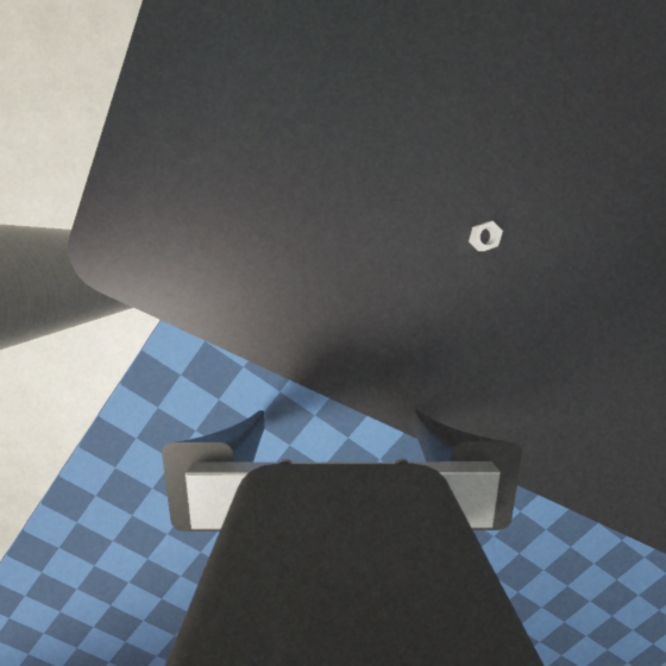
camera distance difference pixel 664,585 vs pixel 226,49: 71 millimeters.
d(pixel 664,585, the nut seen at 494,236): 225 millimeters.
pixel 50,143 vs the nut seen at 494,236 closest: The nut seen at 494,236.
nearer item, pixel 54,337 vs pixel 302,390: Pixel 302,390.
true distance pixel 226,49 to pixel 54,337: 978 millimeters.
pixel 407,261 depth from viewpoint: 130 millimeters.
